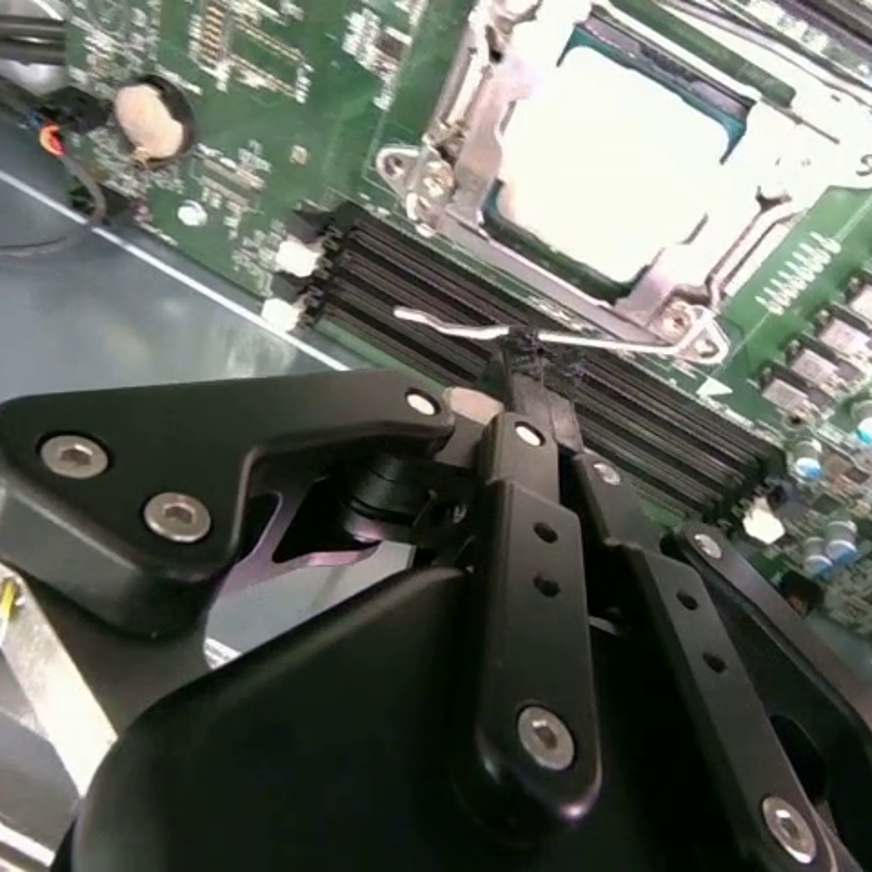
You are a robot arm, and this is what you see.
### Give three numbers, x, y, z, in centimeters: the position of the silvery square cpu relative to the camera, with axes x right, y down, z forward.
(3.3, -6.1, 15.9)

